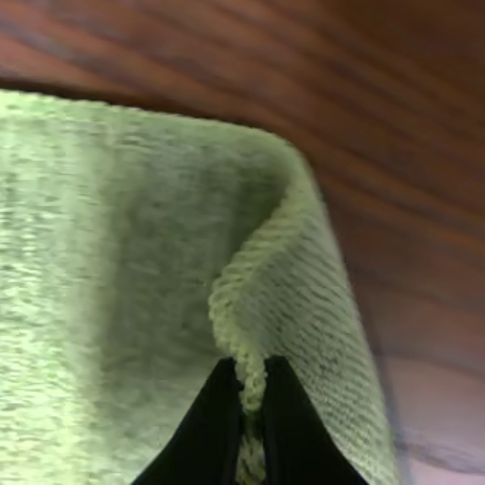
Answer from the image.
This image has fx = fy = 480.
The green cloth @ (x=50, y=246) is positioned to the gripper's left.
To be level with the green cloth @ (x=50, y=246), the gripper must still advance 1.1 cm.
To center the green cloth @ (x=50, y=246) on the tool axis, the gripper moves 3.9 cm to the left and 2.8 cm up.
